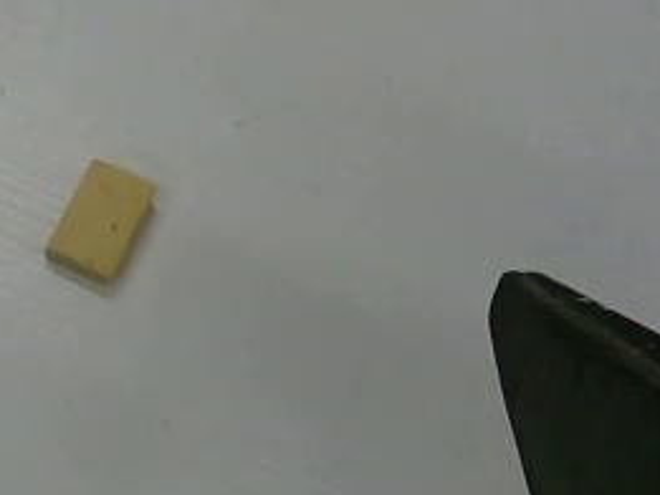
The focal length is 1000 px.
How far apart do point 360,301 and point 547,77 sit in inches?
4.51

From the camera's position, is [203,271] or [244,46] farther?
[244,46]

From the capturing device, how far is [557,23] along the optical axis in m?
0.379

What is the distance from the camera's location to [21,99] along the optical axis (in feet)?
1.009

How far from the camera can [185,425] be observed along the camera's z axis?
29.8 centimetres

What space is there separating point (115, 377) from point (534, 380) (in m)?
0.184

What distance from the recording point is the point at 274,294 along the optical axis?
0.317 metres

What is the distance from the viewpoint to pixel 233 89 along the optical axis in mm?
332

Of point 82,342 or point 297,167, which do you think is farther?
point 297,167

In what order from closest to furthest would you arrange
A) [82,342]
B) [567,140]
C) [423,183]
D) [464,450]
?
[82,342]
[464,450]
[423,183]
[567,140]

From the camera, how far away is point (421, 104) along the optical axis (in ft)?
1.154

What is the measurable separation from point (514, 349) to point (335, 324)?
0.178 meters

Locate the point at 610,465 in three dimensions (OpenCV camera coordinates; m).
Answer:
(0.029, 0.023, 0.113)

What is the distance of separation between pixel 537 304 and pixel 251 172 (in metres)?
0.201

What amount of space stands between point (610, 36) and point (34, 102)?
21.6 centimetres

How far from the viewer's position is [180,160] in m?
0.319

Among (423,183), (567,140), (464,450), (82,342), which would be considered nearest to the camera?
(82,342)

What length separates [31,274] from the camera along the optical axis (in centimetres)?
29.5

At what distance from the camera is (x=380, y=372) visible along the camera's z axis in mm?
321

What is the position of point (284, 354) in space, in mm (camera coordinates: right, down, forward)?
(-15, 33, 313)

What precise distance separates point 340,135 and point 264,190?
3.4cm

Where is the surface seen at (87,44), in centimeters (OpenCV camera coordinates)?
(-8.0, -6.7, 31.9)

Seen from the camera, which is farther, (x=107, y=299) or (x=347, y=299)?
(x=347, y=299)
